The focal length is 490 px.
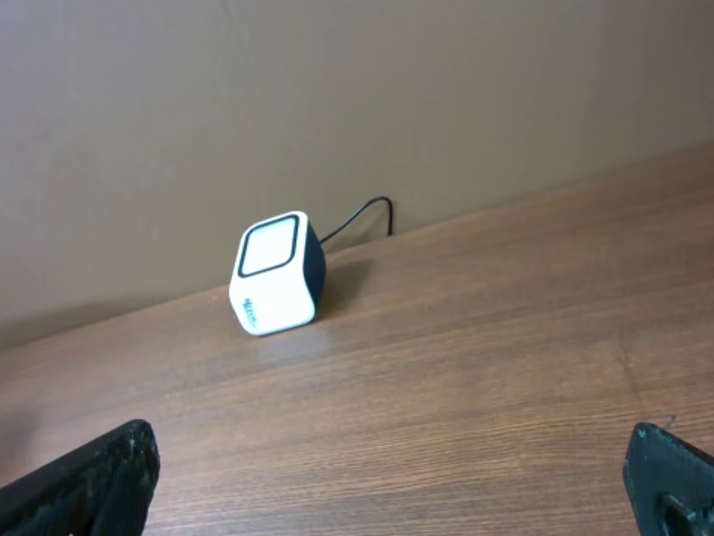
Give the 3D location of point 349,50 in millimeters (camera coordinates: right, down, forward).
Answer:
(-7, -243, 542)

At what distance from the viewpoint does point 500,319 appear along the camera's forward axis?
40.2 cm

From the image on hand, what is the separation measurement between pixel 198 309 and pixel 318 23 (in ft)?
1.301

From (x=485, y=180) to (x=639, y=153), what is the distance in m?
0.179

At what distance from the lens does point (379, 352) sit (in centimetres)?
43.1

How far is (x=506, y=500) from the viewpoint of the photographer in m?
0.264

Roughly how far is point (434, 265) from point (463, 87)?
20.5 centimetres

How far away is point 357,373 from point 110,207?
479 millimetres

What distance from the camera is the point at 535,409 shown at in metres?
0.309

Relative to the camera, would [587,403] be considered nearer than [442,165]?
Yes

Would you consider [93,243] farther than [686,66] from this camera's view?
Yes

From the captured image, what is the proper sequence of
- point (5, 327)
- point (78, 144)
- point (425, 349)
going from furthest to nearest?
1. point (5, 327)
2. point (78, 144)
3. point (425, 349)

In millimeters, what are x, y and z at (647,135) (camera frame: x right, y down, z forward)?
(333, -152, 529)

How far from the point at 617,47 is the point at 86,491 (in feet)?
1.926

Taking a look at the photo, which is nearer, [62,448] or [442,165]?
[62,448]

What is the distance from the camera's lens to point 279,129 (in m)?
0.603

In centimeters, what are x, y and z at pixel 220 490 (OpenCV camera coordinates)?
(-9.9, 16.3, 36.3)

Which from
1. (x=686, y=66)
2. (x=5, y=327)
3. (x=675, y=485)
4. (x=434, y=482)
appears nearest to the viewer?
(x=675, y=485)

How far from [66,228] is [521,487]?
715 millimetres

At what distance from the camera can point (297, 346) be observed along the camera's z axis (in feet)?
1.628

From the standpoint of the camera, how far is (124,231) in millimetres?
718

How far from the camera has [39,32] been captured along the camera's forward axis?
23.28 inches

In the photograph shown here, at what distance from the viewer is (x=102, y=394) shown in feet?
1.881
